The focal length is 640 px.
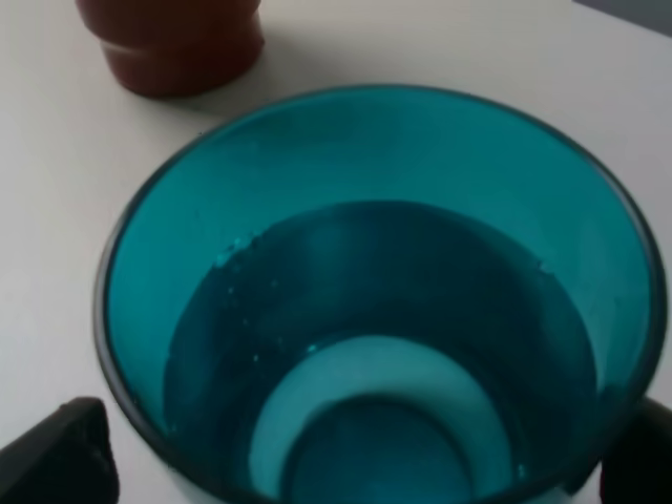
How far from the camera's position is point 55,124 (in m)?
0.279

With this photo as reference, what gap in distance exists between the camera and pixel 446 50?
300 millimetres

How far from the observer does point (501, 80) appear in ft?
0.933

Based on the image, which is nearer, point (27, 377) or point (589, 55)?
point (27, 377)

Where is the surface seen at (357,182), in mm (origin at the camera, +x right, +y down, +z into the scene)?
(4, -14, 125)

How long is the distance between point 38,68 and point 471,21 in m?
0.208

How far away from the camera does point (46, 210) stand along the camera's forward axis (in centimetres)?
24.6

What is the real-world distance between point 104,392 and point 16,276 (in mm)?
61

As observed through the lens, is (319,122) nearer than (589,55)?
Yes

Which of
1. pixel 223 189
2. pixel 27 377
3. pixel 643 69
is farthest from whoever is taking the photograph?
pixel 643 69

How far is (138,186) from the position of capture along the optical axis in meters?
0.253

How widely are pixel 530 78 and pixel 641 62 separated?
5.0 cm

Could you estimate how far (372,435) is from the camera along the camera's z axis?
0.496 ft

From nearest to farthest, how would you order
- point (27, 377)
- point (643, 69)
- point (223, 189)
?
point (223, 189)
point (27, 377)
point (643, 69)

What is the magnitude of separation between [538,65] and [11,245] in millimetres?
230

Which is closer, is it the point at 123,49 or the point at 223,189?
the point at 223,189

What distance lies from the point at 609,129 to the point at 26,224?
0.230 m

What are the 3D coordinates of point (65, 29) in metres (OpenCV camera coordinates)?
(-0.137, -0.112, 0.324)

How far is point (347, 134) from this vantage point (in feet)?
0.382

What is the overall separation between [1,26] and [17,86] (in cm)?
5.7

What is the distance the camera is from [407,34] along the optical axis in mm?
310

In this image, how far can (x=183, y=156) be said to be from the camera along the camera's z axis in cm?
10.2

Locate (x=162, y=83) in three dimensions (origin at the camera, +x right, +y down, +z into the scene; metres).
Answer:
(-0.077, -0.074, 0.280)
